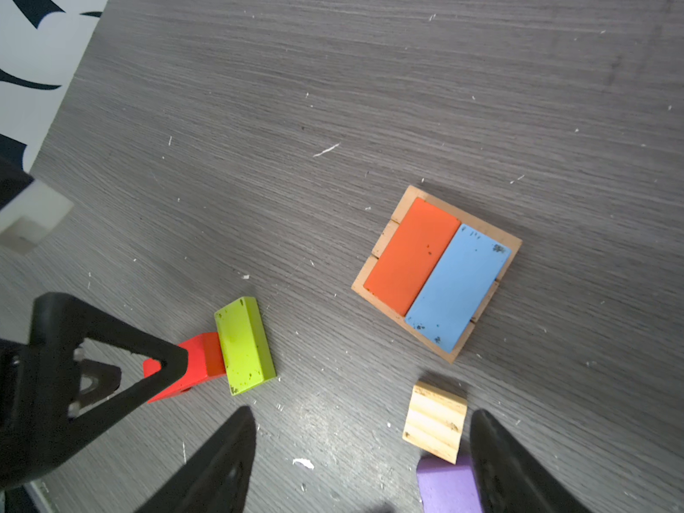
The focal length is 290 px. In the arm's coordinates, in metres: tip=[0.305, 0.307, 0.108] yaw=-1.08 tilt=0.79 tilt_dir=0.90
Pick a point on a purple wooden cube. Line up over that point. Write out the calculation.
Purple wooden cube: at (445, 488)
Spot straight below the gripper: (414, 380)
Error right in the image ≈ 0.015 m
Error up in the image ≈ -0.048 m
Image right, in the arm's axes = (cos(yaw), sin(yaw)) = (cos(-1.08), sin(-1.08)) = (0.471, -0.882)
Image up, in the arm's axes = (-sin(yaw), cos(yaw)) = (0.882, 0.471)
Move = error right × image right + error up × image up = 0.015 × (0.471, -0.882) + (-0.048) × (0.882, 0.471) = (-0.035, -0.036) m
New position = tip + move = (0.305, 0.307) + (-0.035, -0.036) = (0.270, 0.271) m
Distance to move = √((-0.035)² + (-0.036)²) = 0.050 m
Lined up already (within 0.02 m)? 0.050 ≥ 0.02, so no
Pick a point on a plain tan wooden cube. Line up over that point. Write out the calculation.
Plain tan wooden cube: at (436, 422)
Spot straight below the gripper: (414, 380)
Error right in the image ≈ 0.012 m
Error up in the image ≈ -0.019 m
Image right, in the arm's axes = (cos(yaw), sin(yaw)) = (cos(-1.08), sin(-1.08)) = (0.471, -0.882)
Image up, in the arm's axes = (-sin(yaw), cos(yaw)) = (0.882, 0.471)
Move = error right × image right + error up × image up = 0.012 × (0.471, -0.882) + (-0.019) × (0.882, 0.471) = (-0.011, -0.020) m
New position = tip + move = (0.305, 0.307) + (-0.011, -0.020) = (0.294, 0.287) m
Distance to move = √((-0.011)² + (-0.020)²) = 0.023 m
Lined up already (within 0.02 m)? 0.023 ≥ 0.02, so no
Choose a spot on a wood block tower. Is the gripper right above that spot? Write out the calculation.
Wood block tower: at (385, 240)
Spot straight below the gripper: (414, 380)
Error right in the image ≈ -0.013 m
Error up in the image ≈ 0.081 m
Image right, in the arm's axes = (cos(yaw), sin(yaw)) = (cos(-1.08), sin(-1.08)) = (0.471, -0.882)
Image up, in the arm's axes = (-sin(yaw), cos(yaw)) = (0.882, 0.471)
Move = error right × image right + error up × image up = -0.013 × (0.471, -0.882) + 0.081 × (0.882, 0.471) = (0.065, 0.050) m
New position = tip + move = (0.305, 0.307) + (0.065, 0.050) = (0.370, 0.357) m
Distance to move = √(0.065² + 0.050²) = 0.082 m
Lined up (within 0.02 m)? 0.082 ≥ 0.02, so no
